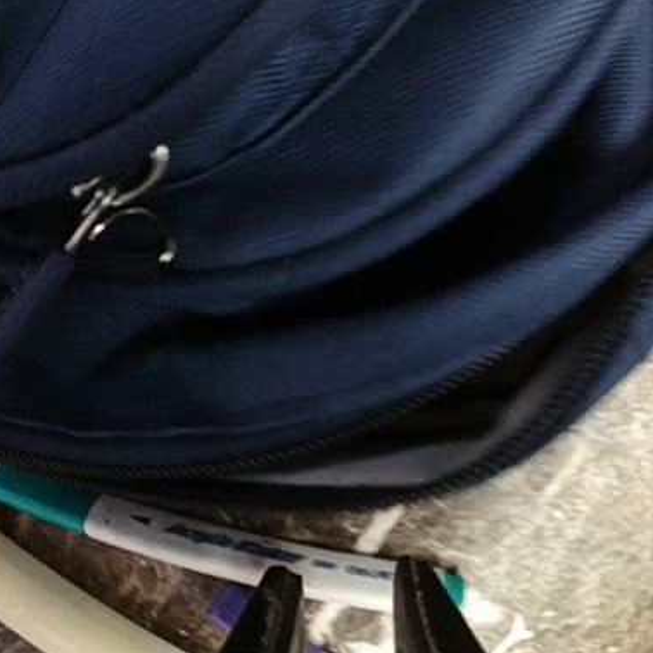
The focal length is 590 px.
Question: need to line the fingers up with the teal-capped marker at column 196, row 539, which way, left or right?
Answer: Left, that's it.

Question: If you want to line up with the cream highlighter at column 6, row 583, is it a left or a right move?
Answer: Easy: left.

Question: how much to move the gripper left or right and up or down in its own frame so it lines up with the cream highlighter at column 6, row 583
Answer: The sideways and vertical offset from the gripper's axis to the cream highlighter at column 6, row 583 is 3.5 inches left and 1.5 inches down.

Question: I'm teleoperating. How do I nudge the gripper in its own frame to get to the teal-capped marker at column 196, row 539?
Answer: Move 1.4 inches left, 1.0 inches down and 1.3 inches forward.

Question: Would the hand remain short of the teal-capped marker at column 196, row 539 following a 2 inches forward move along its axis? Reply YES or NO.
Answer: NO

